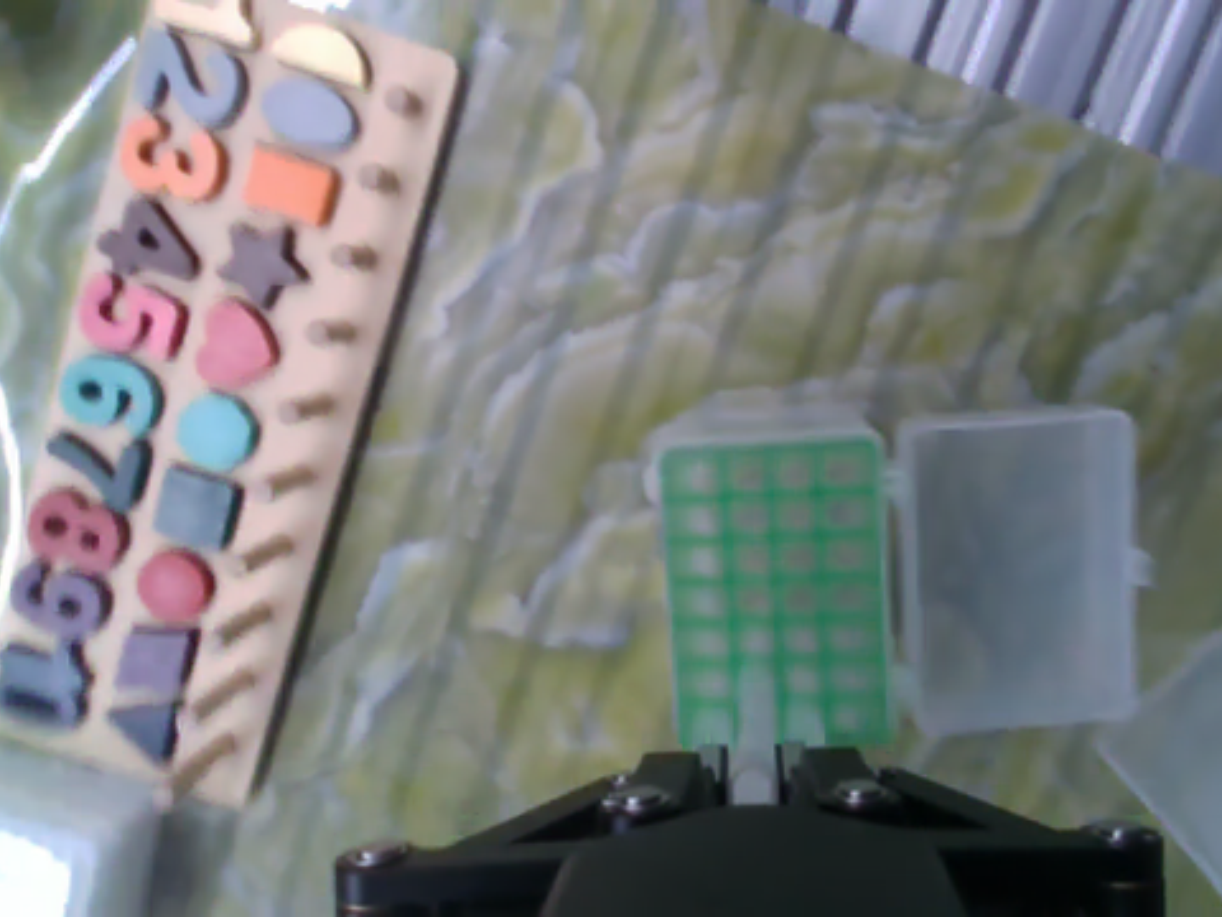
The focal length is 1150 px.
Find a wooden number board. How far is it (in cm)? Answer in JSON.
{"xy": [291, 105], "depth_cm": 53.4}
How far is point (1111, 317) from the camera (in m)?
0.555
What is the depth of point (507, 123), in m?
0.548
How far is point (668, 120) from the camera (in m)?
0.546
